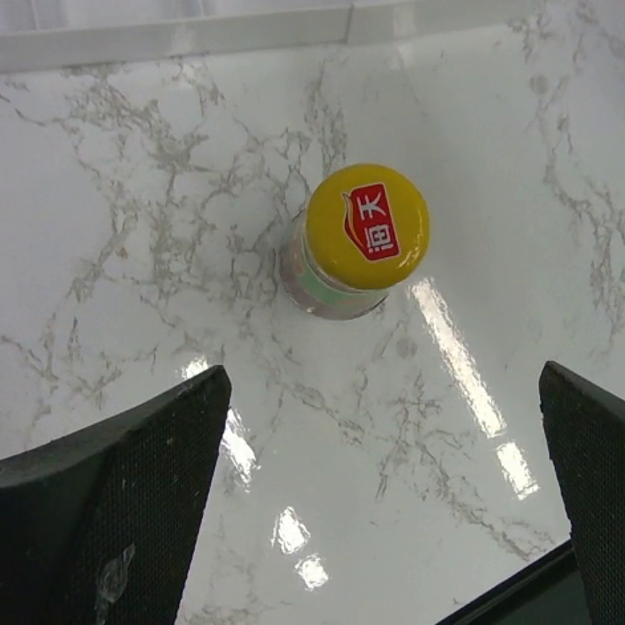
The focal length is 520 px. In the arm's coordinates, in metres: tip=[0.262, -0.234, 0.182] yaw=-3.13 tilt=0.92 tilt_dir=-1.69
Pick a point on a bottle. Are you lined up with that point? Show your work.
Bottle: pixel (357, 240)
Going straight down, the gripper lands at: (338, 347)
Gap right in the picture ≈ -0.009 m (measured in the arm's xy plane; from this camera angle, the point appears right of the landing spot)
Gap up in the picture ≈ 0.035 m
Picture right, in the arm's axes = (cos(yaw), sin(yaw)) = (cos(-3.13), sin(-3.13)) = (-1.000, -0.012)
Picture up, in the arm's axes = (-sin(yaw), cos(yaw)) = (0.012, -1.000)
Move = gap right × picture right + gap up × picture up = -0.009 × (-1.000, -0.012) + 0.035 × (0.012, -1.000) = (0.009, -0.035) m
Goal = tip + move = (0.262, -0.234) + (0.009, -0.035) = (0.271, -0.269) m
Length of the move = √(0.009² + (-0.035)²) = 0.036 m
Lined up (within 0.02 m)? 0.036 ≥ 0.02, so no
